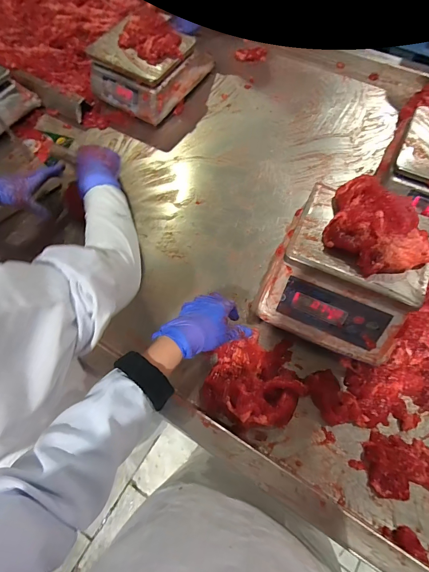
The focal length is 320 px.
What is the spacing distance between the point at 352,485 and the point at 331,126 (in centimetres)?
78.0

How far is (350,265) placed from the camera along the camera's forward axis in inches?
18.99

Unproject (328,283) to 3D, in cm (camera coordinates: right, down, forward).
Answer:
(17.8, -0.4, 50.5)

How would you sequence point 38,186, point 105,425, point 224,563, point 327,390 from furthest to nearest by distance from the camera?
point 38,186 > point 327,390 > point 105,425 > point 224,563

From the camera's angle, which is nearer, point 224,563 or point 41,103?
point 224,563

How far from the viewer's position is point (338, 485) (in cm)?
49.0

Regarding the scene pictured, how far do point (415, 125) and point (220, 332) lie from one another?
23.55 inches

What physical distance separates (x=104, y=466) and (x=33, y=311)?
6.74 inches

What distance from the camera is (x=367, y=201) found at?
19.51 inches

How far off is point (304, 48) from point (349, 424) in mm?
985

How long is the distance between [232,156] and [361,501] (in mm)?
733

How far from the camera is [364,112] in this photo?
0.82 m

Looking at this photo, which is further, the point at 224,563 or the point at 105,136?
the point at 105,136

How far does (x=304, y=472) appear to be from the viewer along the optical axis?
49.8 cm

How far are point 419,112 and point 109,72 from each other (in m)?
0.71

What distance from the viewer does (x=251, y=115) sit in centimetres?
84.3

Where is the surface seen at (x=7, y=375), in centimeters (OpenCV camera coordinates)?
(-18.7, 8.1, 29.3)

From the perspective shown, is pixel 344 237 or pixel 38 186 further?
pixel 38 186

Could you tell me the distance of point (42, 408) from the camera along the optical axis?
1.118ft

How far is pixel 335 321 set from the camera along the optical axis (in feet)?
1.73

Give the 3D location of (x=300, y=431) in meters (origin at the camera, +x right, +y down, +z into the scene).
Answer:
(0.141, 0.239, 0.531)

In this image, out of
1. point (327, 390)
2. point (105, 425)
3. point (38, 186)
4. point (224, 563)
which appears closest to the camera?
point (224, 563)

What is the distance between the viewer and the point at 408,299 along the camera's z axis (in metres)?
0.46
